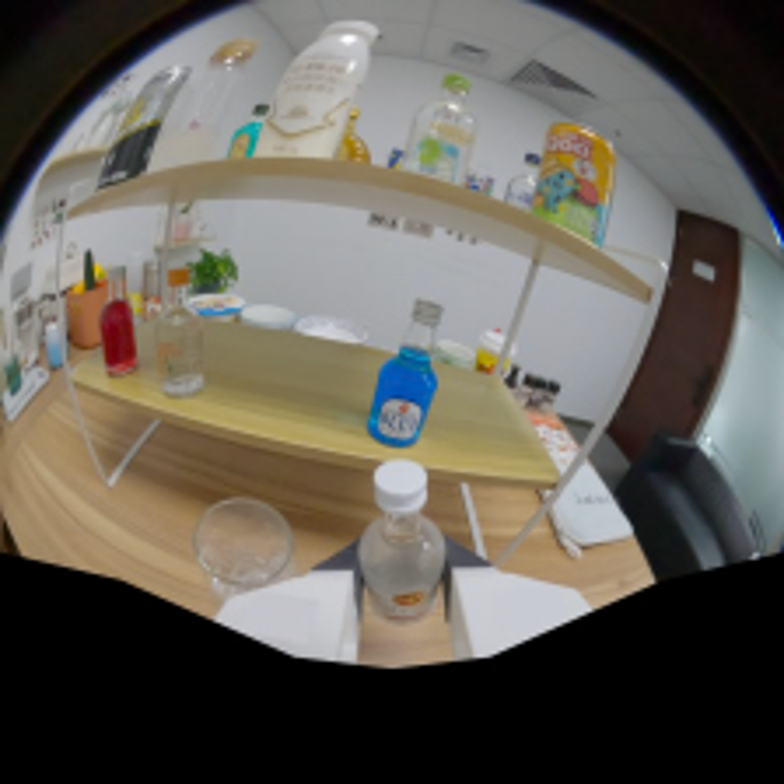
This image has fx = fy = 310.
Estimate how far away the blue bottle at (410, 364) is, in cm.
20.5
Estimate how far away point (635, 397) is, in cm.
217.3
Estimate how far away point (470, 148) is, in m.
0.128
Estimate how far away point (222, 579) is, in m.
0.120
